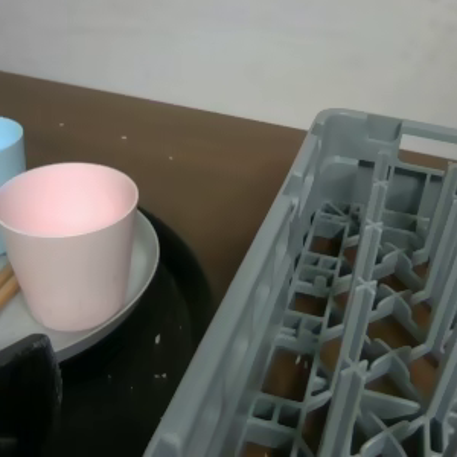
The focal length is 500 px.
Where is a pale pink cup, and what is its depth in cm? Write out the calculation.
Location: (63, 207)
Edge pixels: (65, 163), (65, 329)
Span in pixels = 329 - 163 = 166 px
True span ≈ 10.1 cm
Distance = focal length * true span / span in pixels = 500 * 10.1 / 166 = 30.4 cm
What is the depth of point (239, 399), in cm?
22.7
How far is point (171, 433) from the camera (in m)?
0.16
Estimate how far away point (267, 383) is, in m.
0.29
